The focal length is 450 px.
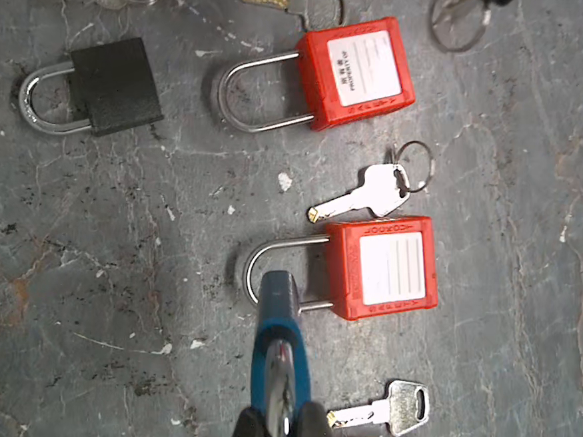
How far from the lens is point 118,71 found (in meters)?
0.172

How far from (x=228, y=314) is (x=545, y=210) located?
6.99 inches

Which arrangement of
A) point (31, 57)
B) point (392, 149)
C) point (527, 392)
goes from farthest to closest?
point (527, 392), point (392, 149), point (31, 57)

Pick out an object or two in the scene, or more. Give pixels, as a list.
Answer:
- key ring (434, 16)

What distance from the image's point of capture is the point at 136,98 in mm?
174

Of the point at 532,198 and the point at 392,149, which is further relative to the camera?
the point at 532,198

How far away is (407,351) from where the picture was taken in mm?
224

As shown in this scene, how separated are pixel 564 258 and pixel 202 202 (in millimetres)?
198

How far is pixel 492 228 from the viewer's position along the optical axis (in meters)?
0.237

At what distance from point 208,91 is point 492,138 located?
0.488ft

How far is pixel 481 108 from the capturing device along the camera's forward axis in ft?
0.770

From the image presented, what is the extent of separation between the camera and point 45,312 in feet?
0.581

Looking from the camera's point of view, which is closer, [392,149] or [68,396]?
[68,396]

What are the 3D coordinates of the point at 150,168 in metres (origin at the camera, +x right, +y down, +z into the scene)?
(-0.060, -0.020, 0.187)

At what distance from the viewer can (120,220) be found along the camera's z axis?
0.184 meters

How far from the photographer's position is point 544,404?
0.814 ft

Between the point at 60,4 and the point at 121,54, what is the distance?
0.034 metres

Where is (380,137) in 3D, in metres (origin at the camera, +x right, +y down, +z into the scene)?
(0.043, -0.038, 0.218)
